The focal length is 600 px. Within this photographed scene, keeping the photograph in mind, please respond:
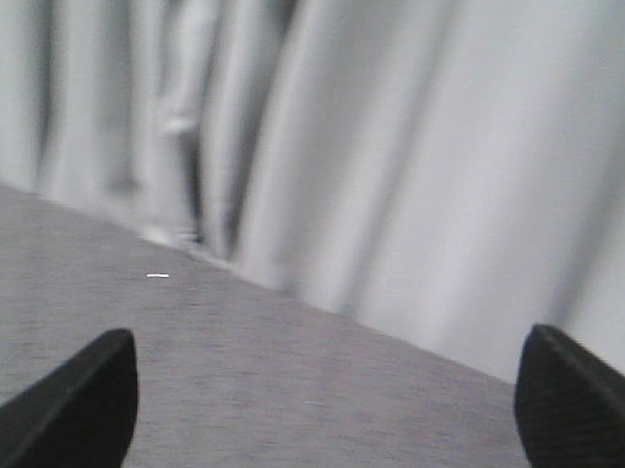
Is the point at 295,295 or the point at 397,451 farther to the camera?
the point at 295,295

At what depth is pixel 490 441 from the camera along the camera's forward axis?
46.4cm

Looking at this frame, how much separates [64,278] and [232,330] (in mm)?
154

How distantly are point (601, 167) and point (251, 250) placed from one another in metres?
0.304

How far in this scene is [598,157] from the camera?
438 millimetres

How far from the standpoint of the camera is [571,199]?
0.451m

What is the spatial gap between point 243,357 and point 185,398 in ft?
0.208

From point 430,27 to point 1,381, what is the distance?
40.9 centimetres

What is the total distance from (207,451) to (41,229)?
1.006 feet

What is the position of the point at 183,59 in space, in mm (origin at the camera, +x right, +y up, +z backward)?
(-105, 142, -490)

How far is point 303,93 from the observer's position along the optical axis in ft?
1.588

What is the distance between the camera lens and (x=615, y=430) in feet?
0.268

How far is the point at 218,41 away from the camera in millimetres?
483

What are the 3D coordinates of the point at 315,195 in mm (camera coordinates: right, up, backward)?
(3, 35, -542)

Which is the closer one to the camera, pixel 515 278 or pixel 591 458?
pixel 591 458

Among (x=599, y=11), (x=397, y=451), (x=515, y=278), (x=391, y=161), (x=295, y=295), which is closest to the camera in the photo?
(x=599, y=11)

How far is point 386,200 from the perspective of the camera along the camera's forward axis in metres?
0.538

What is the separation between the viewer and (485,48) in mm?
449

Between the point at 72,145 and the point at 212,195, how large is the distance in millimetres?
151

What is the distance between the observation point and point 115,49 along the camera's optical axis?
534mm

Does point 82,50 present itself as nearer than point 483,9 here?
No

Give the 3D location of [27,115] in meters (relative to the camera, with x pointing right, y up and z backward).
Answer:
(-0.282, 0.118, -0.607)

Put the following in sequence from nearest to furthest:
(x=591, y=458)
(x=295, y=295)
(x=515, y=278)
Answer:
(x=591, y=458), (x=515, y=278), (x=295, y=295)
